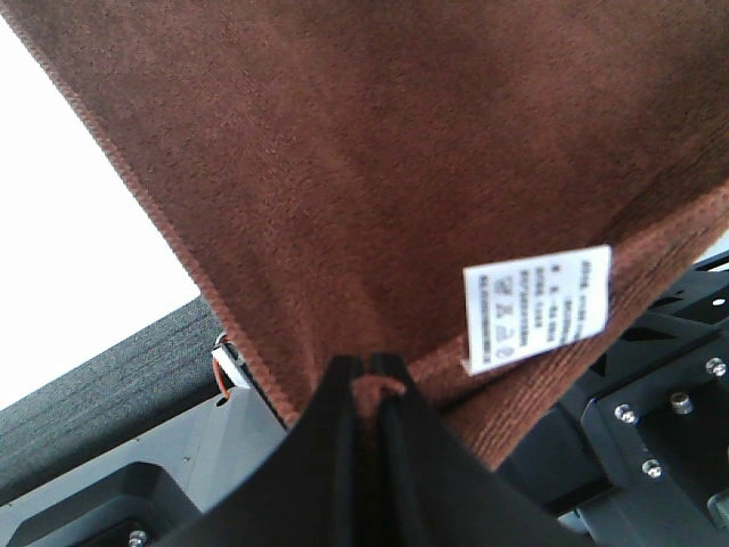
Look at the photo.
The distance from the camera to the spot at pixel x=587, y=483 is 352 millimetres.
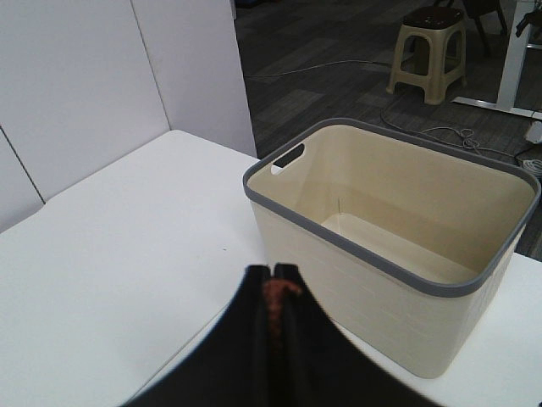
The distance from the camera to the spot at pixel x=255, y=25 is 4592 millimetres.
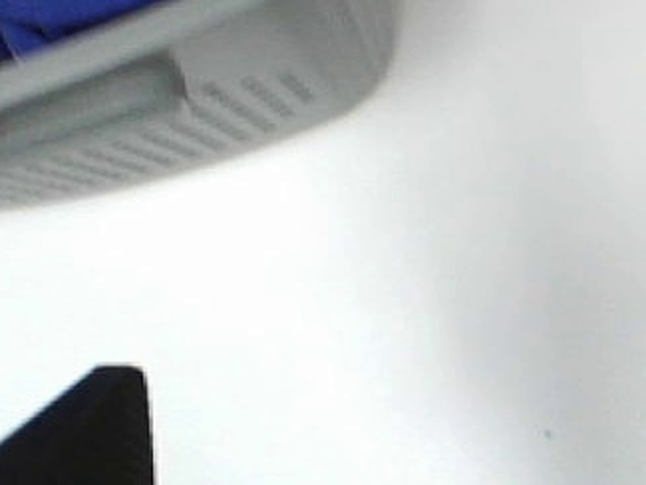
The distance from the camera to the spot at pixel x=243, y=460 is 415 millimetres.
